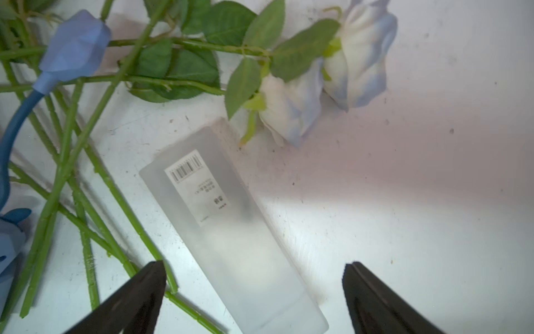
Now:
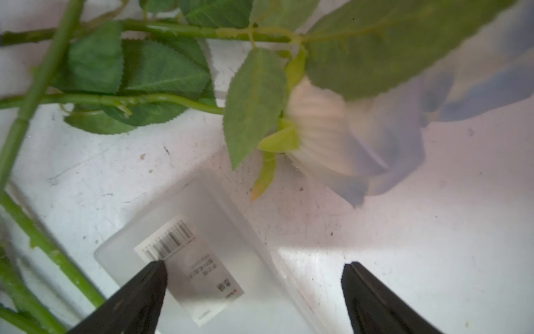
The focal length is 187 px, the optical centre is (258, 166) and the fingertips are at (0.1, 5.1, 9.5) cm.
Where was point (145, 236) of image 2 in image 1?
[172, 162]
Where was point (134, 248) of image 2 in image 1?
[164, 169]
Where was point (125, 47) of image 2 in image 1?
[172, 52]
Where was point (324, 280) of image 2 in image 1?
[288, 217]
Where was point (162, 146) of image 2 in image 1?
[184, 115]
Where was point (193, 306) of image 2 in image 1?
[198, 212]
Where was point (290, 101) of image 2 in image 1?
[261, 84]
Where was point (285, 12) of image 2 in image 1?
[262, 39]
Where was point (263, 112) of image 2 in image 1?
[246, 90]
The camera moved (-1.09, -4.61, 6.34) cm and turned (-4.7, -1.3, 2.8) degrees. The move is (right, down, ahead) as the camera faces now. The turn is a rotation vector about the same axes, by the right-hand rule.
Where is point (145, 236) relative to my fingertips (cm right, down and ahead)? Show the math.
Match in image 1: (172, 162)
Lens distortion: small
Corrected for the turn = (172, 162) rotated by (4.7, 1.3, -2.8) degrees = (176, 151)
Disparity in y = 151 − 236 = -85 px
Pixels from centre = 151 − 166 = -15 px
Depth = (focal length × move down − pixels from centre × move ahead) ÷ disparity = (187 × (-4.61) − (-15) × 6.34) ÷ (-85) = (-862.07 − (-95.1)) ÷ (-85) = -766.97 ÷ (-85) = 9.0 cm
Right of the camera ≈ -5.4 cm
Down from the camera ≈ 3.1 cm
From the fingertips = (right, down, depth) − fingertips = (-5.4, 3.1, 9.0) − (0.1, 5.1, 9.5) = (-5.5, -2.0, -0.5) cm
Between the fingers? no
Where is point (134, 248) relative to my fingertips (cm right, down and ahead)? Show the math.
Match in image 1: (164, 169)
Lens distortion: small
Corrected for the turn = (164, 169) rotated by (4.7, 1.3, -2.8) degrees = (169, 158)
Disparity in y = 158 − 248 = -90 px
Pixels from centre = 158 − 166 = -8 px
Depth = (focal length × move down − pixels from centre × move ahead) ÷ disparity = (187 × (-4.61) − (-8) × 6.34) ÷ (-90) = (-862.07 − (-50.72)) ÷ (-90) = -811.35 ÷ (-90) = 9.0 cm
Right of the camera ≈ -6.0 cm
Down from the camera ≈ 3.7 cm
From the fingertips = (right, down, depth) − fingertips = (-6.0, 3.7, 9.0) − (0.1, 5.1, 9.5) = (-6.1, -1.4, -0.5) cm
Between the fingers? no
